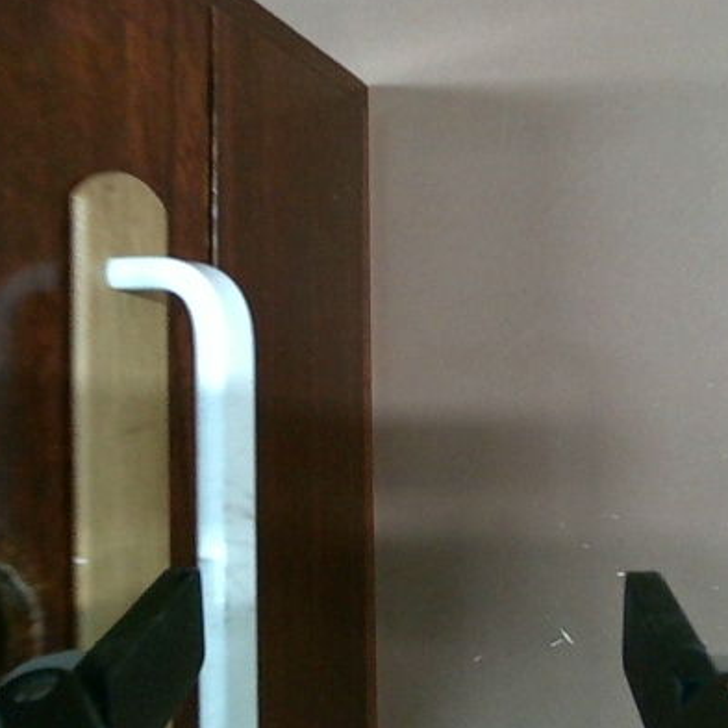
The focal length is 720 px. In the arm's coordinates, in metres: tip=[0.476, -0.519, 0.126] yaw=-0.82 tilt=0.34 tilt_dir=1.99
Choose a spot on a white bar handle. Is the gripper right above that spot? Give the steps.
White bar handle: at (226, 514)
Going straight down, the gripper lands at: (538, 494)
Error right in the picture ≈ -0.043 m
Error up in the picture ≈ 0.022 m, ignoring height (the point only appears below the landing spot because of the viewpoint)
Picture right, in the arm's axes = (cos(yaw), sin(yaw)) = (cos(-0.82), sin(-0.82)) = (0.682, -0.731)
Picture up, in the arm's axes = (-sin(yaw), cos(yaw)) = (0.731, 0.682)
Move = error right × picture right + error up × picture up = -0.043 × (0.682, -0.731) + 0.022 × (0.731, 0.682) = (-0.013, 0.046) m
Goal = tip + move = (0.476, -0.519) + (-0.013, 0.046) = (0.463, -0.473) m
Distance to move = √((-0.013)² + 0.046²) = 0.048 m
Lined up (within 0.02 m)? 0.048 ≥ 0.02, so no
